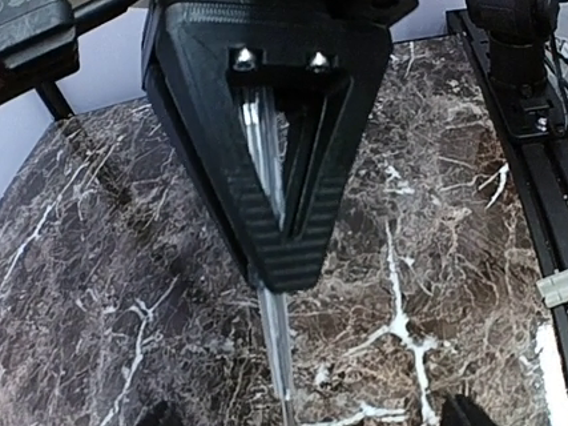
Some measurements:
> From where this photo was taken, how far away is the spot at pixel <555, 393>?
Approx. 9.6 in.
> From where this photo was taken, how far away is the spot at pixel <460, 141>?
Approx. 16.6 in.
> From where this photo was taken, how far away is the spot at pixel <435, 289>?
Approx. 12.9 in.
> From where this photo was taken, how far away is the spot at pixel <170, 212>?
Approx. 19.0 in.
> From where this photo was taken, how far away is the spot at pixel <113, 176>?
Approx. 22.3 in.
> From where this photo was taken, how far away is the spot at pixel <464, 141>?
Approx. 16.5 in.
